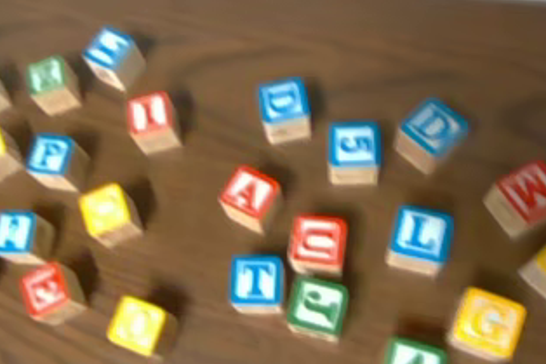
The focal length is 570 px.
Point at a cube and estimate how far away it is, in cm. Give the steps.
Position in the image: (484, 335)
Opposite edges: (476, 355), (498, 296)
Size in the image = √((498 - 476)² + (355 - 296)²) = 63 px
Actual size ≈ 3.5 cm
Distance = focal length × actual size / size in the image = 570 × 3.5 / 63 = 31.7 cm
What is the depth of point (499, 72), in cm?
38.2
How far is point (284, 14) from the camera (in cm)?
43.5
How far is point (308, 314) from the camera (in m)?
0.332
